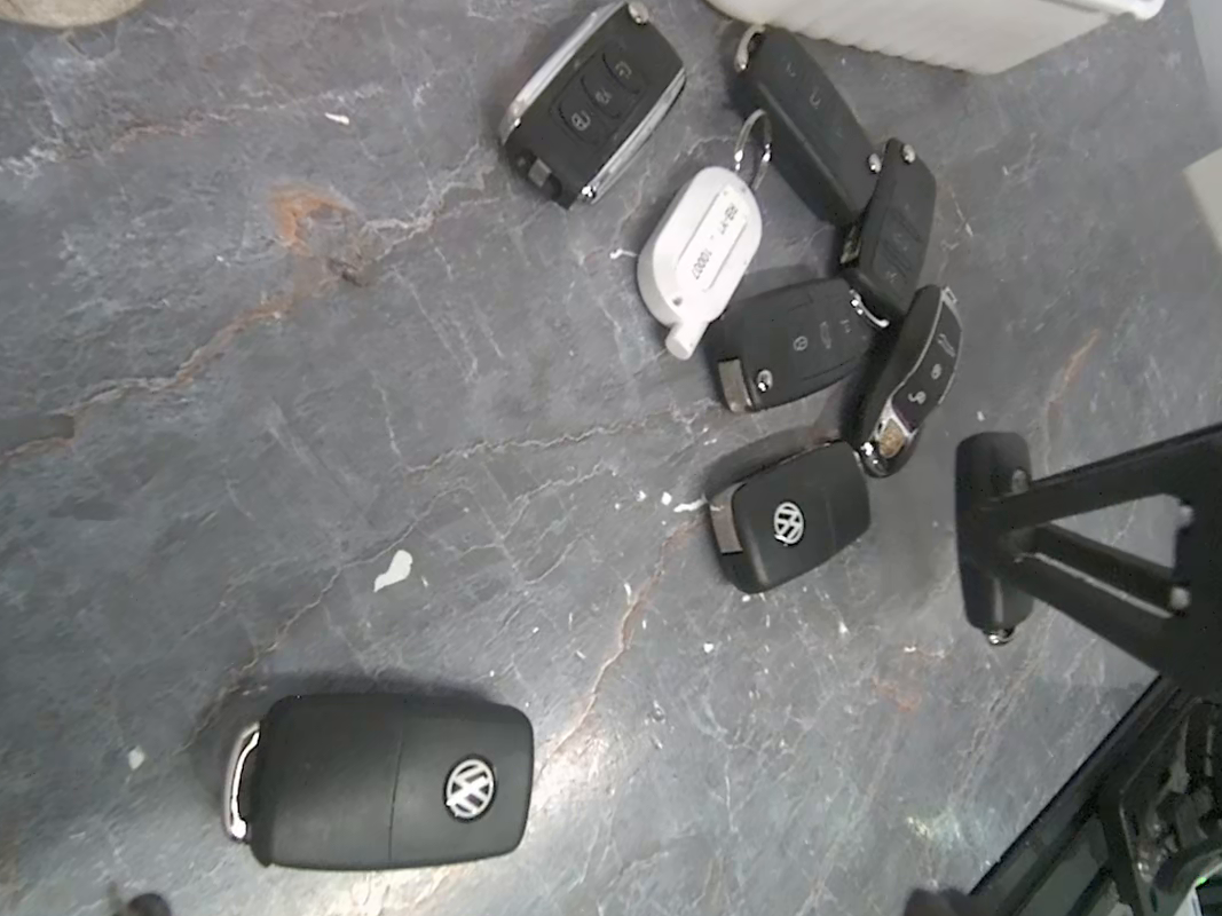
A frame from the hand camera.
Okay, and how long is the black car key near (x=370, y=781) in cm?
I'd say 6.6 centimetres.
